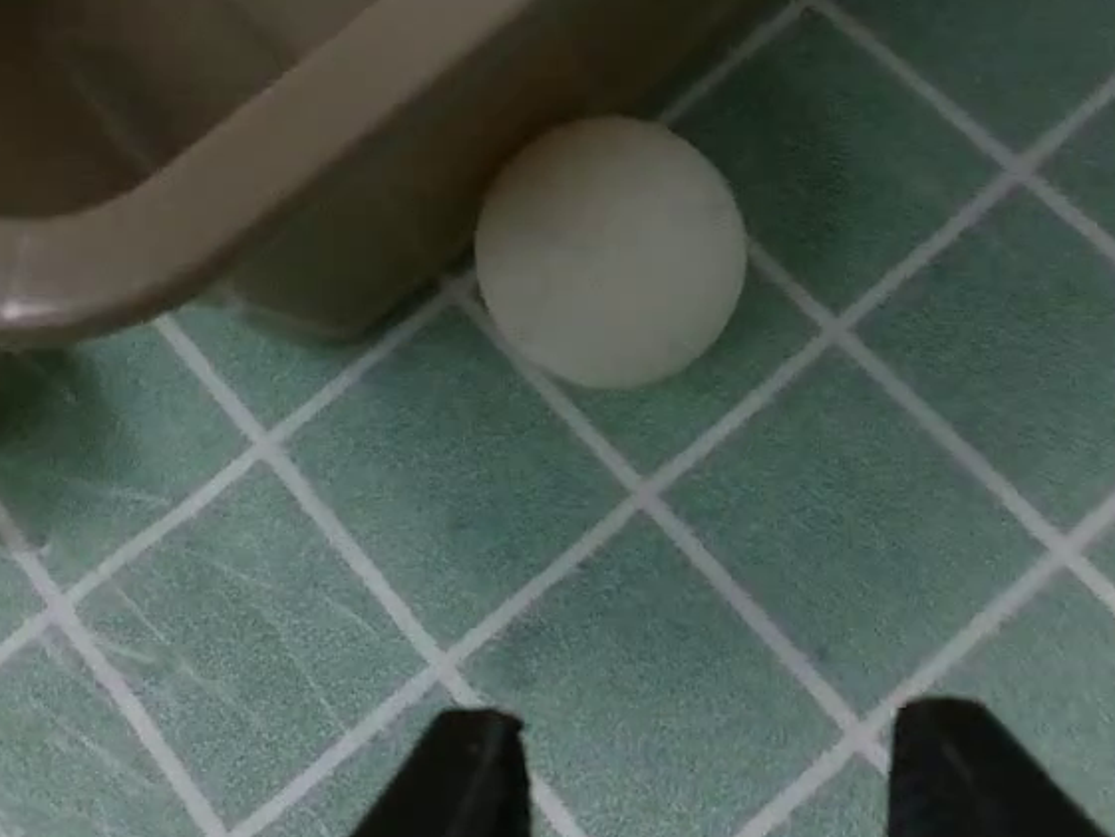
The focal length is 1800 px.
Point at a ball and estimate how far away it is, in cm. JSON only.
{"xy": [609, 245], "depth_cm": 25.5}
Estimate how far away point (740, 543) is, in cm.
26.2
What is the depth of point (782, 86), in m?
0.29
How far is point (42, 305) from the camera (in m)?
0.19
